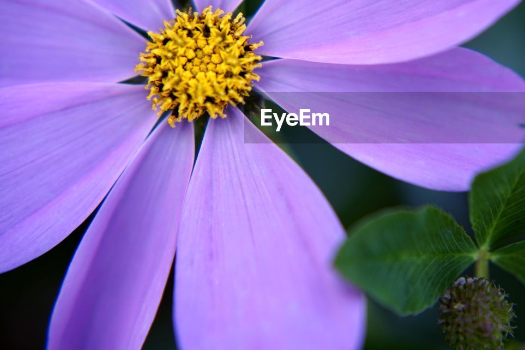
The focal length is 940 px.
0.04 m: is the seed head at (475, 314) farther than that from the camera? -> yes
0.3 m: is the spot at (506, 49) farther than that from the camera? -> no
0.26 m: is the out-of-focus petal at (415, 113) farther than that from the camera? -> no
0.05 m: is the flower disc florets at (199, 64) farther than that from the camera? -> yes
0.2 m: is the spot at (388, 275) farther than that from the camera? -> no
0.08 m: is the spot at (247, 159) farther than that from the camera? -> yes
